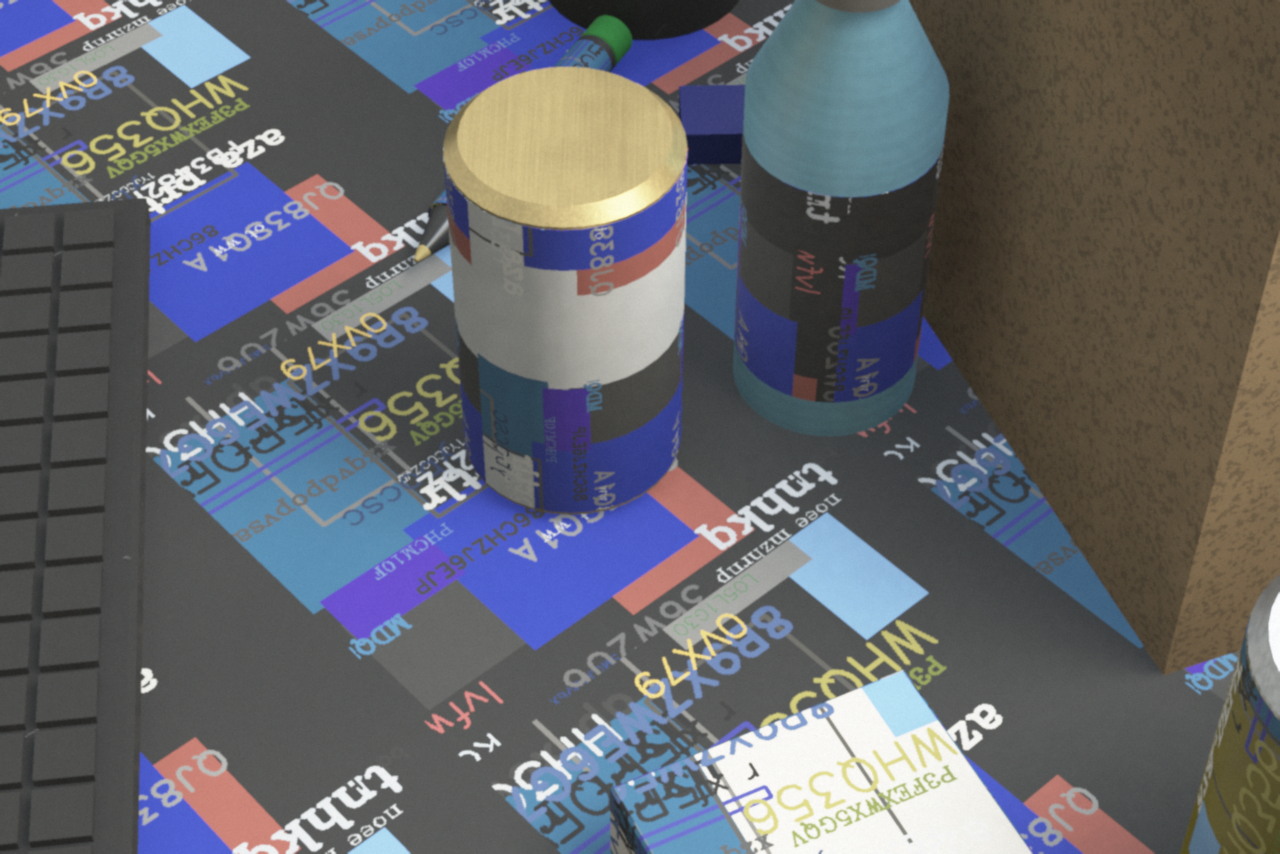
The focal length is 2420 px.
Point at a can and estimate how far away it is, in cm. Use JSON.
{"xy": [568, 286], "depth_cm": 64.9}
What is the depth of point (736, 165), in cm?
83.1
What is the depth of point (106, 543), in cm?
69.6
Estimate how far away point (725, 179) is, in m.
0.83
